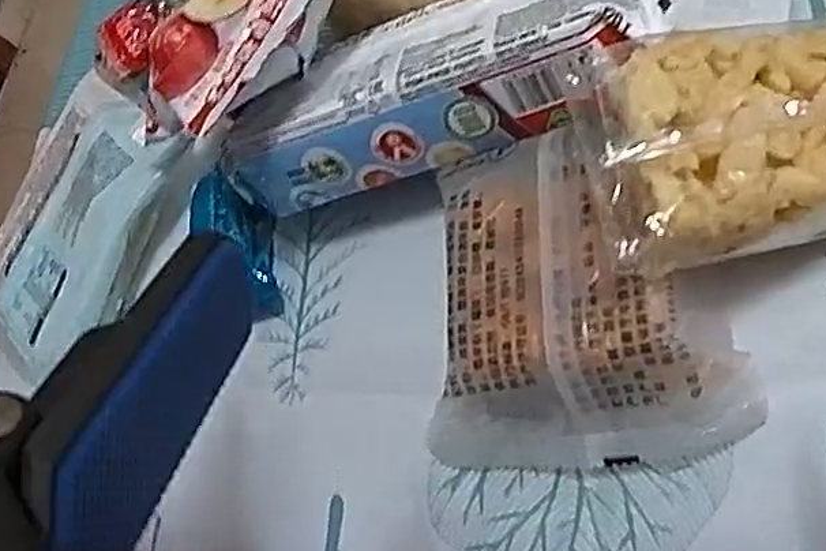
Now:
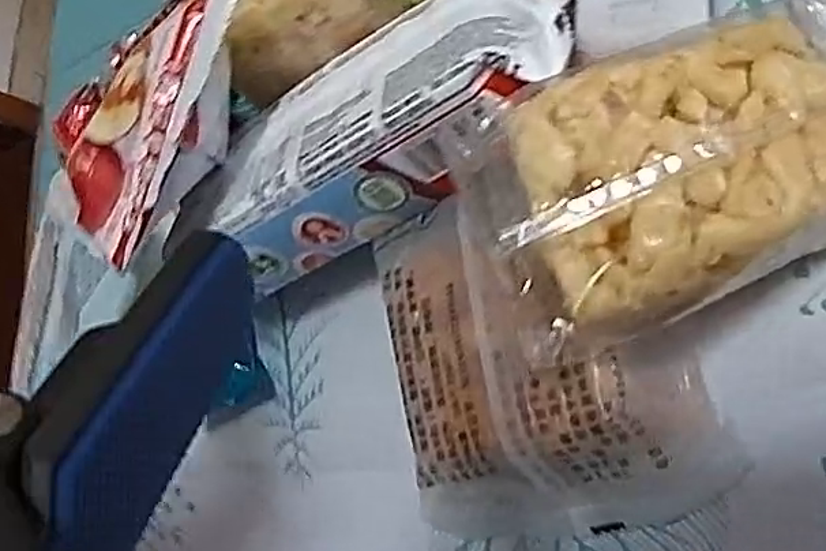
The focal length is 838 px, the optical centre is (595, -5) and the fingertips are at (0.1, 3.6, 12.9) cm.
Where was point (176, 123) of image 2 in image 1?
[287, 16]
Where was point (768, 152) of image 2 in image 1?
out of view
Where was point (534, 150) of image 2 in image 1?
[644, 86]
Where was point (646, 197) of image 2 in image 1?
[735, 139]
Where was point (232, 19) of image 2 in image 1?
out of view
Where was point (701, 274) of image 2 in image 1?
[770, 215]
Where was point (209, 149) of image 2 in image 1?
[302, 52]
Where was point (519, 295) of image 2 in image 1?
[609, 205]
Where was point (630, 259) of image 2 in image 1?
[715, 188]
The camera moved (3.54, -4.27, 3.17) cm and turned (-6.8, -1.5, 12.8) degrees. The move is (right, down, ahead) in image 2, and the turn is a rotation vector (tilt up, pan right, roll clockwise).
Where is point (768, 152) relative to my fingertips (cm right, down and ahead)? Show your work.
Same point in image 1: out of view, so can't triangulate
Depth by eye ~ 19.0 cm
Right of the camera = (x - centre x) * depth / focal length = (768 - 595) * 19.0 / 838 = 3.9 cm
Down from the camera = (y - centre y) * depth / focal length = (152 - (-5)) * 19.0 / 838 = 3.6 cm
From the fingertips = (right, down, depth) - fingertips = (3.9, 3.6, 19.0) - (0.1, 3.6, 12.9) = (3.8, 0.0, 6.1) cm
Would closing now pinch that exact spot? no
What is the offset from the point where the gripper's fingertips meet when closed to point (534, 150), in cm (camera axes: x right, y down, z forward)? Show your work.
Same point in image 1: (644, 86)
Lens distortion: small
With the camera's turn undone = (644, 86) rotated by (6.8, 1.5, -12.8) degrees = (673, -28)
Shift in y = -28 - 150 = -178 px
Pixels from centre = -28 - (-5) = -23 px
Depth = (focal length * move down - pixels from centre * move ahead) / shift = (838 * (-4.27) - (-23) * 3.17) / (-178) = (-3578.26 - (-72.91)) / (-178) = -3505.35 / (-178) = 19.7 cm
Right of the camera = (x - centre x) * depth / focal length = (534 - 595) * 19.7 / 838 = -1.4 cm
Down from the camera = (y - centre y) * depth / focal length = (150 - (-5)) * 19.7 / 838 = 3.6 cm
From the fingertips = (right, down, depth) - fingertips = (-1.4, 3.6, 19.7) - (0.1, 3.6, 12.9) = (-1.5, 0.0, 6.8) cm
Would closing now pinch that exact spot? no
